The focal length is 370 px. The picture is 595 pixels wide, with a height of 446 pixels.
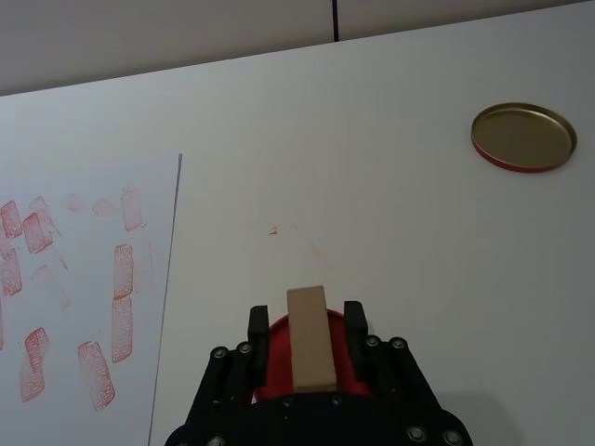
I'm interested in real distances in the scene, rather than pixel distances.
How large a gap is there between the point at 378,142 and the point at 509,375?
0.569 feet

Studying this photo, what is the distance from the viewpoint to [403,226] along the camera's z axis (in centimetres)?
23.8

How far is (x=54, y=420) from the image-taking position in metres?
0.199

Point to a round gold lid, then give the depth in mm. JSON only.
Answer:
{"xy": [522, 137], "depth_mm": 259}

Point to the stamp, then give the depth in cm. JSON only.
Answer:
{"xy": [311, 348], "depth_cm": 15.3}

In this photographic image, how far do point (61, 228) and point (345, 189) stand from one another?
212 mm

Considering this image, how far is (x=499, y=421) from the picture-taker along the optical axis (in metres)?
0.172

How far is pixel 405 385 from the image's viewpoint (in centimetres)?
12.9

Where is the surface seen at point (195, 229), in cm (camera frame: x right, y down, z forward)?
(-7.1, 0.4, 25.7)

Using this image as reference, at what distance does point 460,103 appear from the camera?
28.8 centimetres

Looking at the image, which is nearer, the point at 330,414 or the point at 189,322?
the point at 330,414

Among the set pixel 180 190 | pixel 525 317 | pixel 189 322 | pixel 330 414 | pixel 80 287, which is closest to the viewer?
pixel 330 414

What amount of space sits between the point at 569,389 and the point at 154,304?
23.0 cm

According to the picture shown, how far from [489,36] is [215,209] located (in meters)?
0.284

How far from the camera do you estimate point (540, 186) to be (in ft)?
0.787

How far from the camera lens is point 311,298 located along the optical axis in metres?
0.166

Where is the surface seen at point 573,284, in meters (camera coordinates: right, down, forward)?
(0.154, 0.034, 0.203)

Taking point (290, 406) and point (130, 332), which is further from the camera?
point (130, 332)

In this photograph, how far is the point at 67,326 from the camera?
0.229 metres
